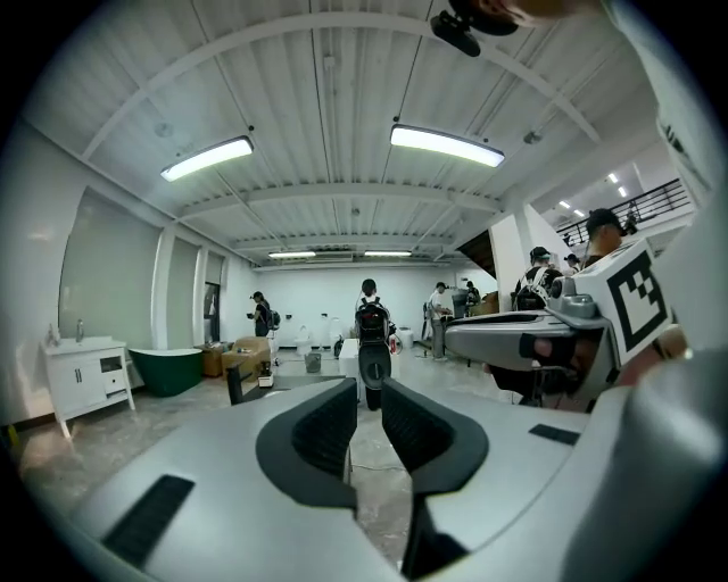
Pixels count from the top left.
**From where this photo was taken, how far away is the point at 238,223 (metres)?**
Relative to the camera, the point at 238,223 sits at a depth of 2.79 metres.

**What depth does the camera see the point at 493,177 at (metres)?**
The point at 493,177 sits 1.83 metres from the camera.

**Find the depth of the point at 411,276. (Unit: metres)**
The distance between the lens and the point at 411,276 is 5.14 metres.

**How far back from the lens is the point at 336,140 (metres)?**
The estimated depth of the point at 336,140 from the camera is 1.42 metres.

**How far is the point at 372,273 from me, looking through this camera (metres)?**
Relative to the camera, the point at 372,273 sits at a depth of 5.07 metres.

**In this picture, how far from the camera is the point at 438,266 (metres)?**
In camera coordinates, the point at 438,266 has a depth of 5.18 metres.

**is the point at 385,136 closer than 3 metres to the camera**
yes

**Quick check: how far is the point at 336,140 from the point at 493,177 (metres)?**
Measured point to point, the point at 336,140 and the point at 493,177 are 2.14 metres apart.

